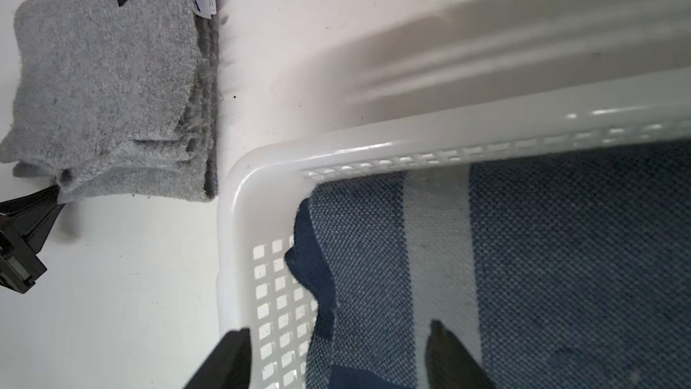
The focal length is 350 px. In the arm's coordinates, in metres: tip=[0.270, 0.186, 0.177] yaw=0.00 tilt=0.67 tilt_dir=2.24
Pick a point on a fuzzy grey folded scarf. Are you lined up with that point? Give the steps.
Fuzzy grey folded scarf: at (109, 63)
Going straight down, the gripper lands at: (412, 268)
Offset right in the picture: about -0.309 m
Offset up in the picture: about 0.136 m
Picture right, in the arm's axes = (cos(yaw), sin(yaw)) = (cos(0.00), sin(0.00)) = (1.000, 0.000)
Picture up, in the arm's axes = (-sin(yaw), cos(yaw)) = (0.000, 1.000)
Move = offset right * picture right + offset up * picture up = -0.309 * (1.000, 0.000) + 0.136 * (0.000, 1.000) = (-0.309, 0.136) m
Goal = tip + move = (0.270, 0.186) + (-0.309, 0.136) = (-0.039, 0.322) m
Distance to move = sqrt((-0.309)^2 + 0.136^2) = 0.338 m
Lined up (within 0.02 m)? 0.338 >= 0.02, so no
